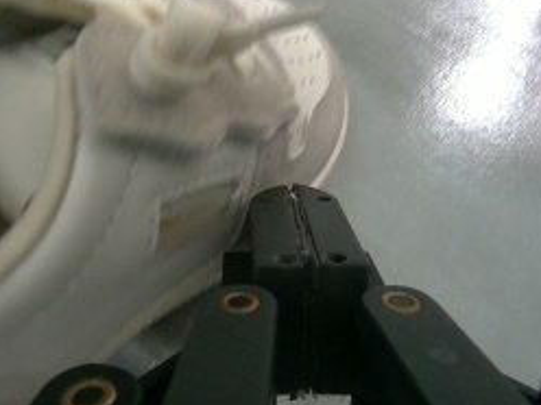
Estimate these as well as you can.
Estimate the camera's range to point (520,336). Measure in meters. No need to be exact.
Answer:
Roughly 0.14 m
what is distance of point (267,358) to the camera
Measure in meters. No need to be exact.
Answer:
Roughly 0.06 m
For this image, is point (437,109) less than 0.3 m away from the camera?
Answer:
Yep
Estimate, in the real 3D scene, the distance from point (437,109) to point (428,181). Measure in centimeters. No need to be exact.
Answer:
Roughly 3 cm
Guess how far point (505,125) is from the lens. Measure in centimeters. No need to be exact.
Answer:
Roughly 18 cm
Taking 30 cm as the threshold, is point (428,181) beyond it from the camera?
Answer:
Nope
